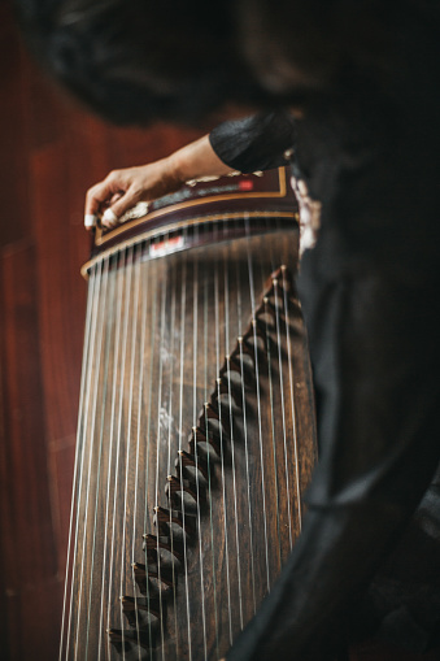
> Length of the gold trim strip located at x=177, y=226? Tell me briefly.
About 1.0 ft, I think.
